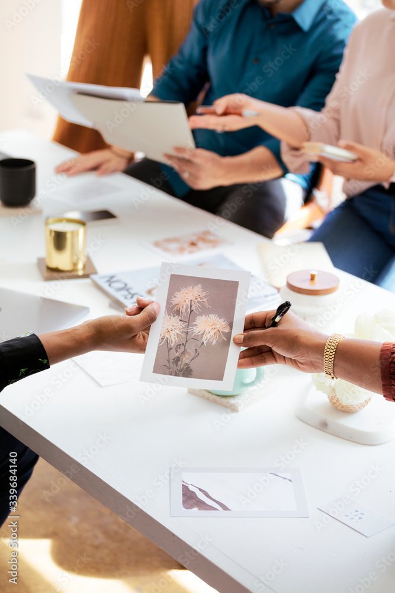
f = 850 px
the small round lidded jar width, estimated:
0.09 m
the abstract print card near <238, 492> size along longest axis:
0.17 m
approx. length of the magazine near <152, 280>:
0.32 m
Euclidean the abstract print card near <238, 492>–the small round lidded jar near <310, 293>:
0.40 m
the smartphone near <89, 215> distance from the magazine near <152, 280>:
0.37 m
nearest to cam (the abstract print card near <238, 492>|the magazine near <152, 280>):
The abstract print card
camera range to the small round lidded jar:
1.35 m
